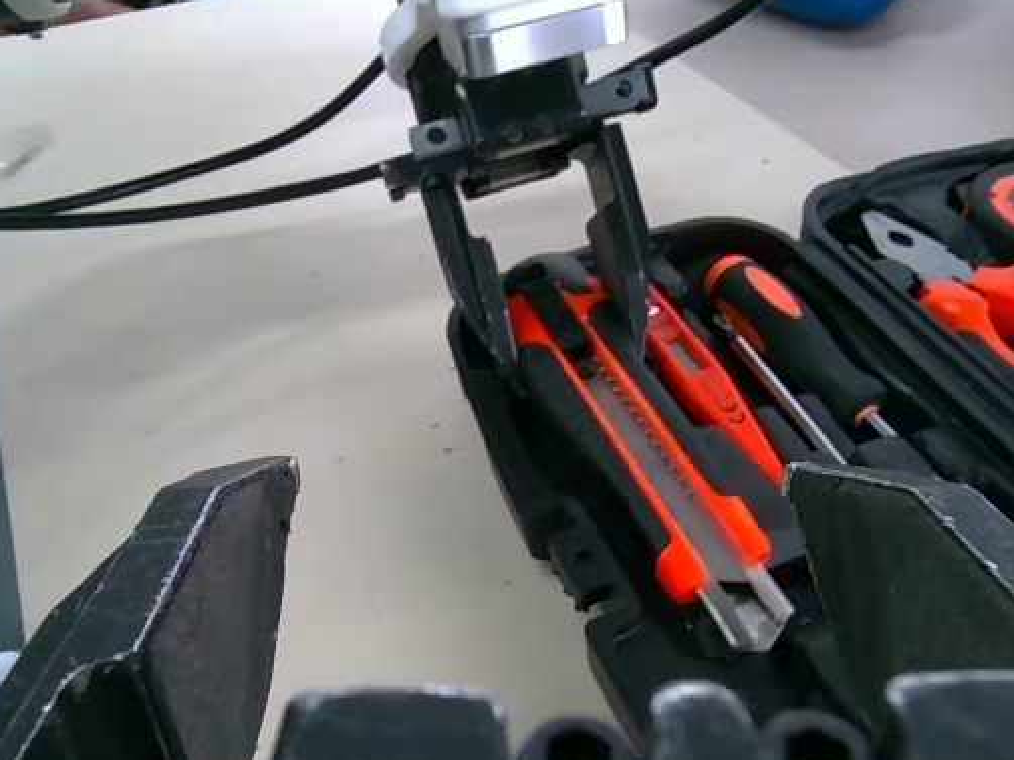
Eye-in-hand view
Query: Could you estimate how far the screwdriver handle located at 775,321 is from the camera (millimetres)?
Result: 275 mm
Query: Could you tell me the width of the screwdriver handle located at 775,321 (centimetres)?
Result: 2.1 cm
